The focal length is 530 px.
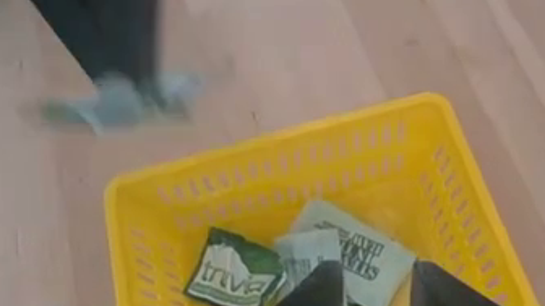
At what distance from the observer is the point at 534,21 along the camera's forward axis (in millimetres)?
308

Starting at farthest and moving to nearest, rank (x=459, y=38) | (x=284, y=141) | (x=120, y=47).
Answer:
(x=459, y=38) → (x=284, y=141) → (x=120, y=47)

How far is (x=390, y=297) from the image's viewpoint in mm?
232

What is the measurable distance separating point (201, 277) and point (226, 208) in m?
0.035

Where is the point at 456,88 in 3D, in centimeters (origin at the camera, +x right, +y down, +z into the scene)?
(10.5, -3.7, 29.3)

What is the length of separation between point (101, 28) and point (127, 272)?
0.115 metres

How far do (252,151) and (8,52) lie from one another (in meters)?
0.210

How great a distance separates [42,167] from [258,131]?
0.123 metres

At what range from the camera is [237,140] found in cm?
29.8

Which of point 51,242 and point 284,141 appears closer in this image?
point 284,141

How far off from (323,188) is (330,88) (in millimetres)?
73

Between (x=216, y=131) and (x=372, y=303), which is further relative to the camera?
(x=216, y=131)

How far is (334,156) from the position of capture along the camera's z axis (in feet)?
0.791

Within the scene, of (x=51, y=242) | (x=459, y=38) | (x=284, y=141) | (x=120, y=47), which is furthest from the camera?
(x=459, y=38)

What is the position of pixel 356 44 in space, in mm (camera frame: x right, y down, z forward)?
(51, -64, 318)

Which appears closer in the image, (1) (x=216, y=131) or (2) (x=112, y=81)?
(2) (x=112, y=81)

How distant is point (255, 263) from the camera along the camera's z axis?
24.7 centimetres

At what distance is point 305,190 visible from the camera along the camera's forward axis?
0.839ft

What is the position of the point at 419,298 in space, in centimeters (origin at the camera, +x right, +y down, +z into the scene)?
(2.8, 2.8, 9.6)

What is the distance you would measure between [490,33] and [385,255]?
15.8cm

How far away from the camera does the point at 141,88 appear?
5.41 inches

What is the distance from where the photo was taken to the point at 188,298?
250 mm

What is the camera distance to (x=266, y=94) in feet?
1.015
